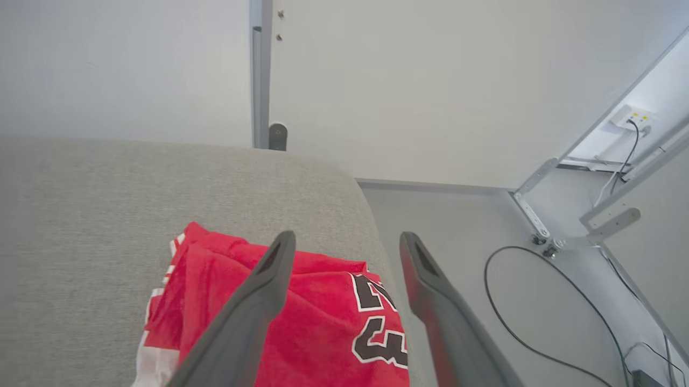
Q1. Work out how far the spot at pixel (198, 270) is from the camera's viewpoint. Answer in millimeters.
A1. 207

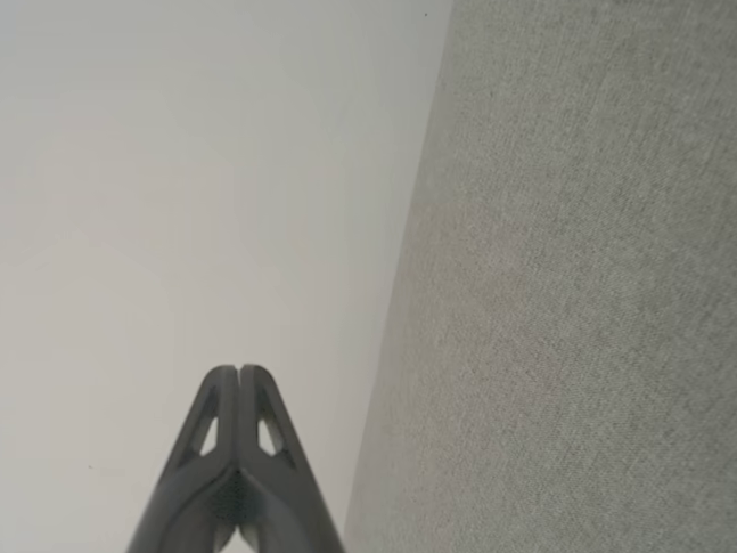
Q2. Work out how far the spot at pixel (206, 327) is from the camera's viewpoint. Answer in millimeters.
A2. 661

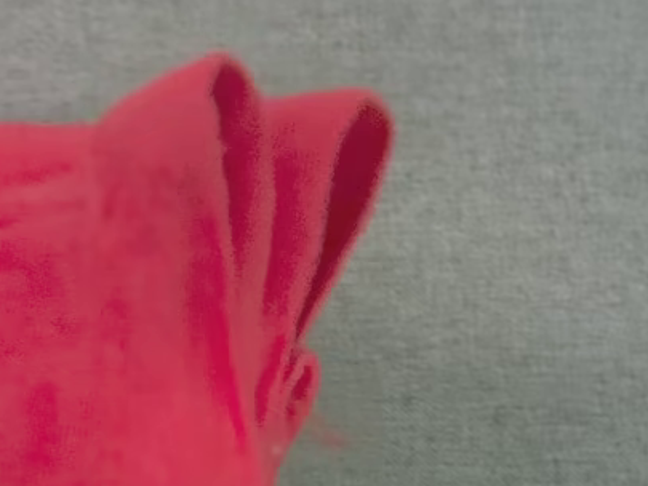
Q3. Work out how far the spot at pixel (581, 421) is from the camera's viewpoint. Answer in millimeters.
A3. 165

